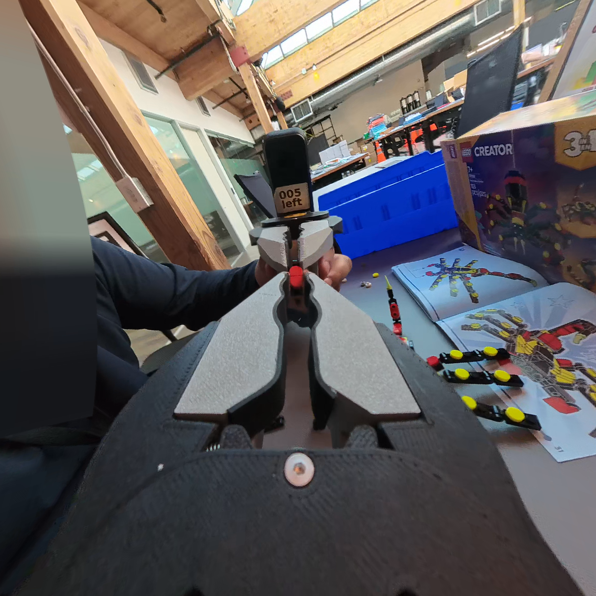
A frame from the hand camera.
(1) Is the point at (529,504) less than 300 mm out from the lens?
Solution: Yes
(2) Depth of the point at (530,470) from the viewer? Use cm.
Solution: 13.3 cm
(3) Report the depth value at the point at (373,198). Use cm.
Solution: 39.4 cm
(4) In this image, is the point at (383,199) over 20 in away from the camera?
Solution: No
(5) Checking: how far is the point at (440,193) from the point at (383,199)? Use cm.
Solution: 8.2 cm
